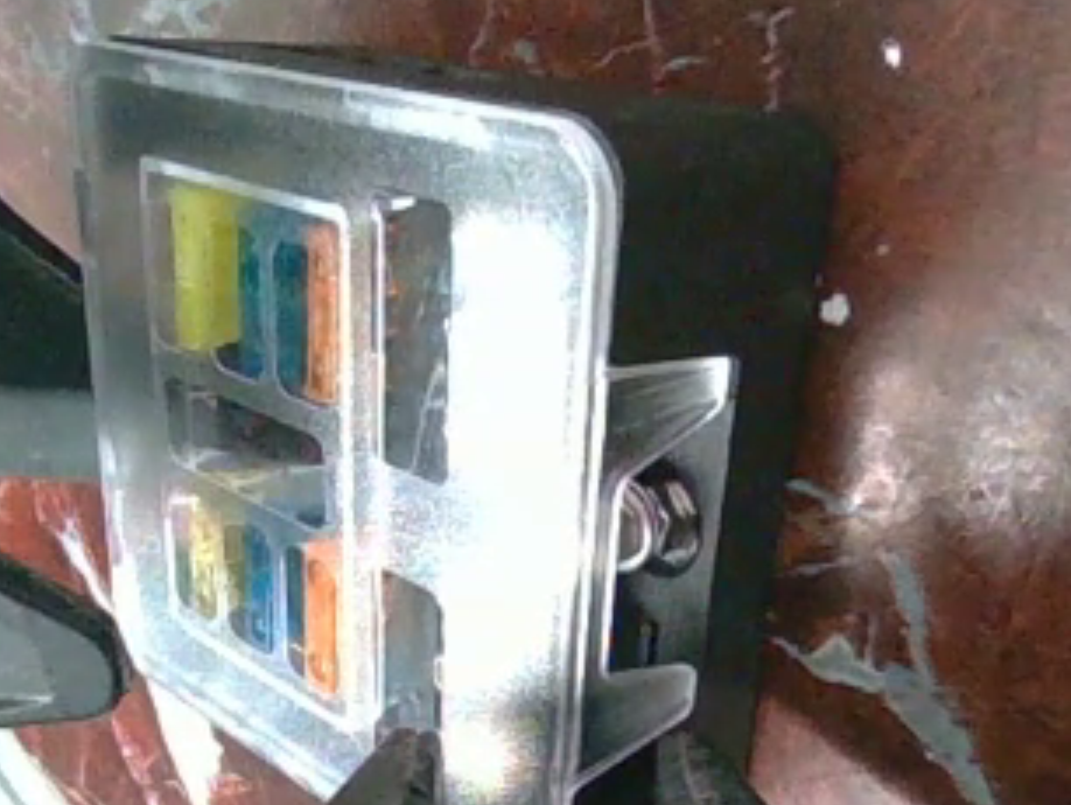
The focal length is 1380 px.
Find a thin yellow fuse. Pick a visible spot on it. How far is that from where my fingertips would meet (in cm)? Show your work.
Where the fingertips would meet: at (516, 759), depth: about 14.9 cm
Thin yellow fuse: at (204, 215), depth: about 15.2 cm
Forward = object depth - fingertip depth = 15.2 - 14.9 = 0.3 cm
Right of the fingertips: about -3.5 cm
Down from the fingertips: about -6.0 cm
Total distance = sqrt(forward^2 + right^2 + down^2) = sqrt(0.3^2 + (-3.5)^2 + (-6.0)^2) = 7.0 cm
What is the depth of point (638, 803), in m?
0.147
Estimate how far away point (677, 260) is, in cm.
12.0
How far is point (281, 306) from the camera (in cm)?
14.6
